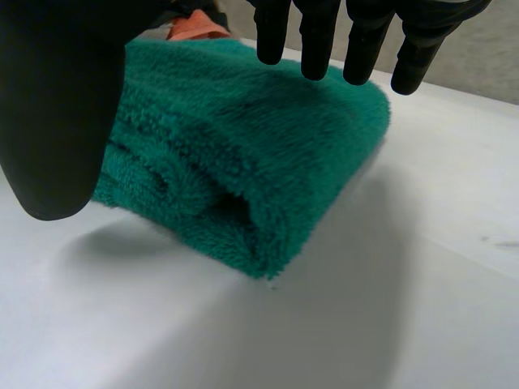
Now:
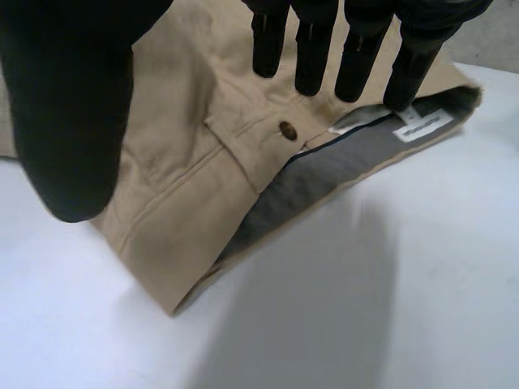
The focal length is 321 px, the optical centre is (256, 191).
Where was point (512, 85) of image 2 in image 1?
out of view
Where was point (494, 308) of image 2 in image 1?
out of view
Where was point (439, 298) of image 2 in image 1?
out of view
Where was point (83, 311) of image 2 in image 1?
out of view
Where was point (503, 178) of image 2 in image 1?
out of view
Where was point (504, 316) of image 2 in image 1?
out of view
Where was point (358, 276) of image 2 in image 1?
out of view
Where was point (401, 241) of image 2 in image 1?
out of view
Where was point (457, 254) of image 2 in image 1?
out of view
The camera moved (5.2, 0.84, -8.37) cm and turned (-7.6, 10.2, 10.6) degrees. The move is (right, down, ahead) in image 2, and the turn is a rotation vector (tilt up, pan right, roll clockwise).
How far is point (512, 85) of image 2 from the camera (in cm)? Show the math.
In image 1: out of view, so can't triangulate
Estimated depth: about 50.2 cm
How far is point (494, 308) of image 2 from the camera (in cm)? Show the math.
In image 1: out of view, so can't triangulate
Estimated depth: about 16.0 cm
